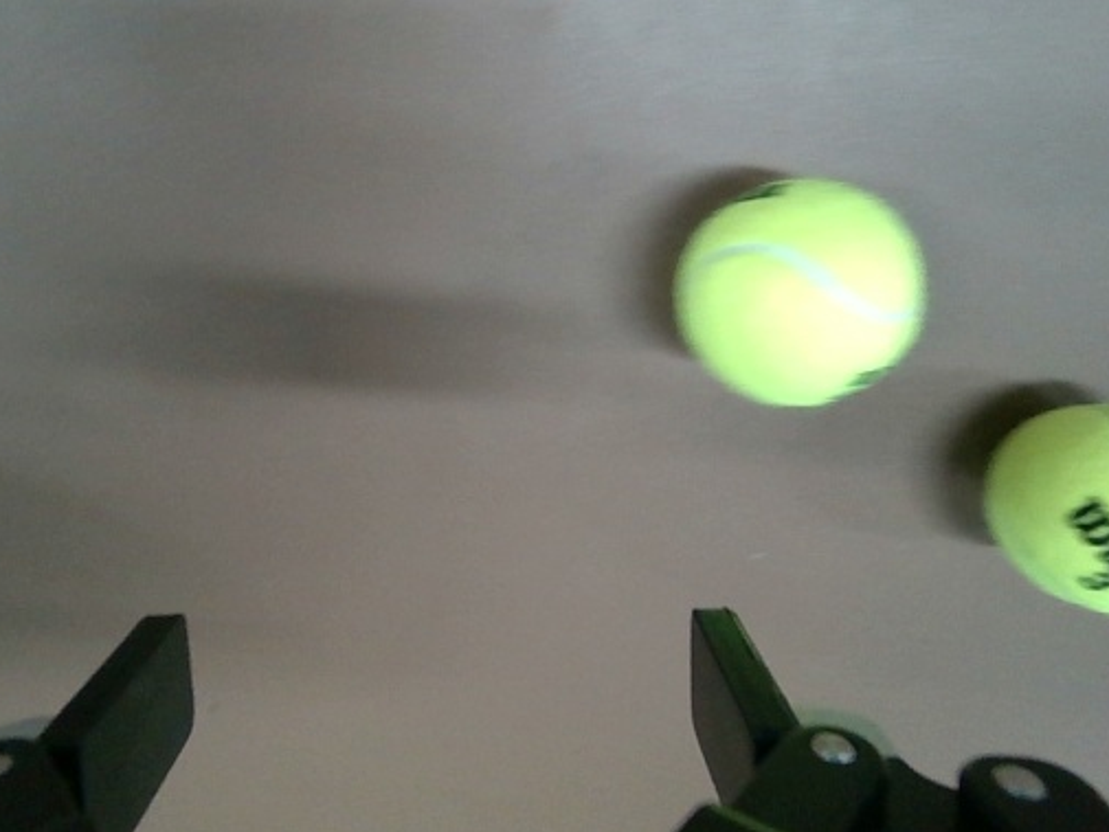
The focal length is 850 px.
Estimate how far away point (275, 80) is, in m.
0.26
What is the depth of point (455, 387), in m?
0.30
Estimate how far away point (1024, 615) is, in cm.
33.5
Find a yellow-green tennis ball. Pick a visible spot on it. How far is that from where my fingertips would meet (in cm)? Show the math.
Where the fingertips would meet: pixel (440, 626), depth ≈ 16.4 cm
Yellow-green tennis ball: pixel (802, 282), depth ≈ 22.5 cm
Forward = object depth - fingertip depth = 22.5 - 16.4 = 6.1 cm
Right of the fingertips ≈ 9.2 cm
Down from the fingertips ≈ -6.9 cm
Straight-line distance = sqrt(forward^2 + right^2 + down^2) = sqrt(6.1^2 + 9.2^2 + (-6.9)^2) = 13.0 cm
